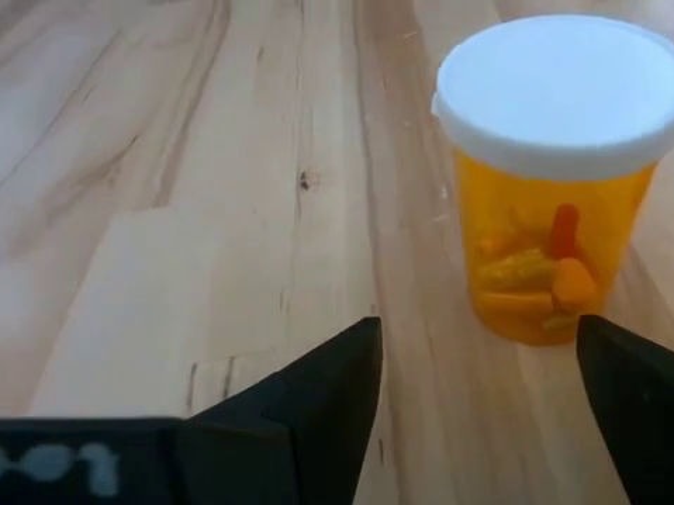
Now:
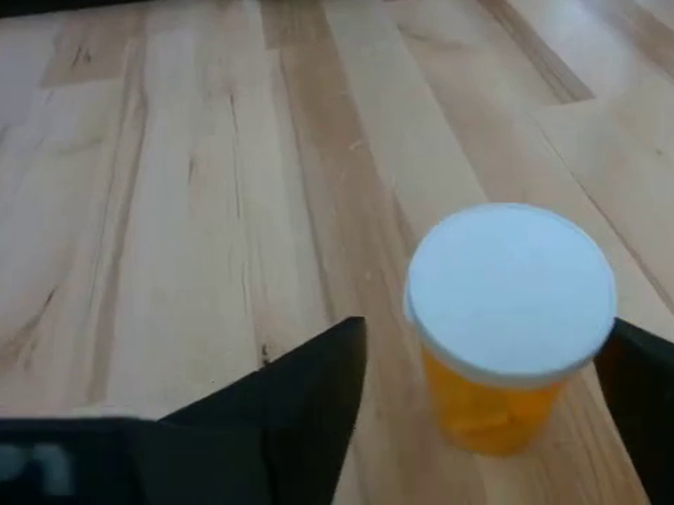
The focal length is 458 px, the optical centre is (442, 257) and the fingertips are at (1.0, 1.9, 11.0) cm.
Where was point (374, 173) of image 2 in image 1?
[423, 51]
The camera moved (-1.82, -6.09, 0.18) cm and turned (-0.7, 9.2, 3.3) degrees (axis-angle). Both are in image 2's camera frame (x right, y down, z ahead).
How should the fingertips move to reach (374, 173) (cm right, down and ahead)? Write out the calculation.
Same point in image 1: (423, 51)
Lens distortion: small
With the camera's turn undone = (423, 51) rotated by (0.7, -9.2, -3.3) degrees = (335, 43)
Shift in y = 43 - 173 = -130 px
Pixels from centre = 43 - 257 = -214 px
Depth = (focal length * move down - pixels from centre * move ahead) / shift = (458 * (-6.09) - (-214) * 0.18) / (-130) = (-2789.22 - (-38.52)) / (-130) = -2750.7 / (-130) = 21.2 cm
Right of the camera = (x - centre x) * depth / focal length = (374 - 442) * 21.2 / 458 = -3.1 cm
Down from the camera = (y - centre y) * depth / focal length = (173 - 257) * 21.2 / 458 = -3.9 cm
From the fingertips = (right, down, depth) - fingertips = (-3.1, -3.9, 21.2) - (1.0, 1.9, 11.0) = (-4.1, -5.8, 10.2) cm
Between the fingers? no
